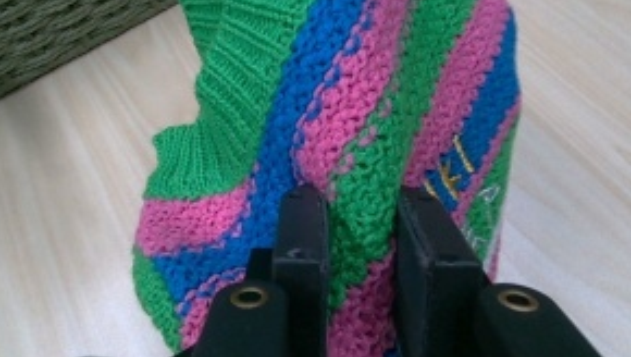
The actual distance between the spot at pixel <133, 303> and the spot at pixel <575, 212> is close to 0.22 metres.
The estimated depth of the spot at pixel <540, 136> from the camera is 0.25 metres.
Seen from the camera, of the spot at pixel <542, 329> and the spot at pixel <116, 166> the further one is the spot at pixel <116, 166>.
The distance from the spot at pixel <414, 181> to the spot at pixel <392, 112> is 0.02 metres.
